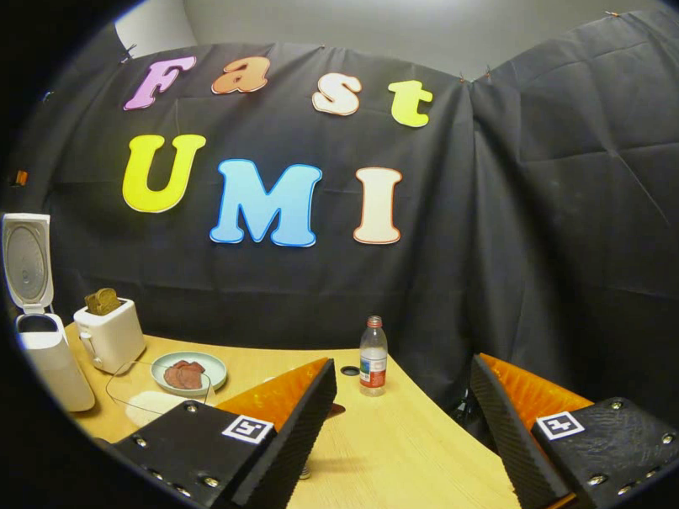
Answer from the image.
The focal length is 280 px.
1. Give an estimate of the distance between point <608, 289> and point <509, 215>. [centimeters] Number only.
43.2
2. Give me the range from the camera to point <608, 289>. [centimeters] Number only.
38.6
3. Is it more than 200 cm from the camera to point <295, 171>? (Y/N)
N
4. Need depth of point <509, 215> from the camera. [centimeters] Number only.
73.5
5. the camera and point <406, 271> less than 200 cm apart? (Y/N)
Y
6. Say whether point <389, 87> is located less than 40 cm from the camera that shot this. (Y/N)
N
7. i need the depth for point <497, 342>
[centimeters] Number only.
67.1
